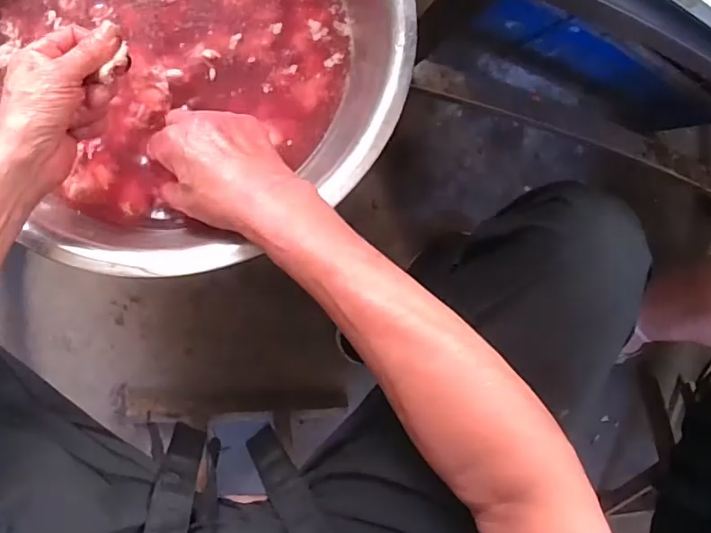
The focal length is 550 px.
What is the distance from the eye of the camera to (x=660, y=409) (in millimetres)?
828

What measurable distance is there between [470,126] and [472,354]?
0.541m

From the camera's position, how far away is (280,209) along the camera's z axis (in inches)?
12.91

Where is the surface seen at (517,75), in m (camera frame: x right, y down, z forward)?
(0.261, -0.286, 0.791)

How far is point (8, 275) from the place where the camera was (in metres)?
0.638

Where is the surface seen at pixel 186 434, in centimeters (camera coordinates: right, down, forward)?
(-14.8, 15.3, 46.7)

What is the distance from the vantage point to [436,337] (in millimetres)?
304

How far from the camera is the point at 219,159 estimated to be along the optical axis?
0.345m

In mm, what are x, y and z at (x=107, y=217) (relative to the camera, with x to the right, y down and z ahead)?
(-194, -40, 404)

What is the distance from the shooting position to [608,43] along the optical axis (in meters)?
0.650

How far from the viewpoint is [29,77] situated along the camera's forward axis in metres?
0.277

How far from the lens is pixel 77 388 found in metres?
0.658

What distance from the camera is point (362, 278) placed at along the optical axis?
0.314 m
